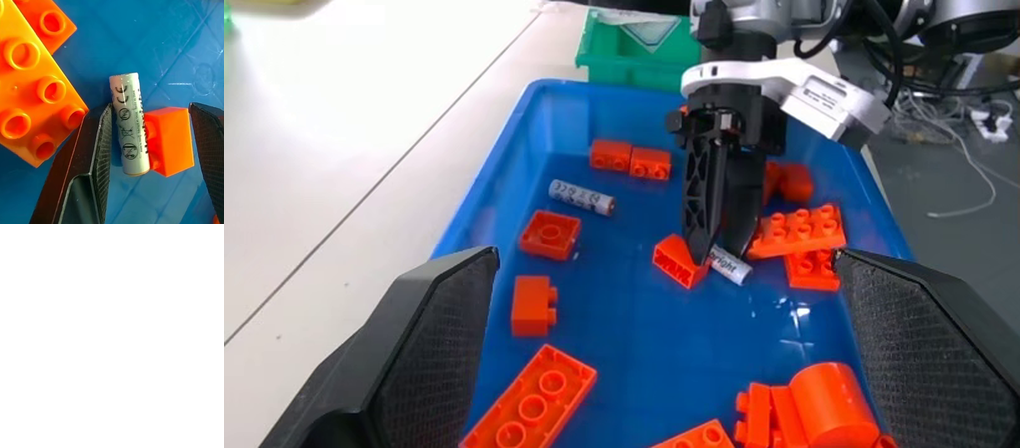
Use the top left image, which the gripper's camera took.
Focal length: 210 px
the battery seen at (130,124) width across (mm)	12
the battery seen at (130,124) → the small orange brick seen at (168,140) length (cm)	2.0
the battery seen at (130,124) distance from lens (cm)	9.6
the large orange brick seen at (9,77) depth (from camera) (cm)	6.8
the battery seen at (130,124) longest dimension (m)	0.047
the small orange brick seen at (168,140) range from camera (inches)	4.0
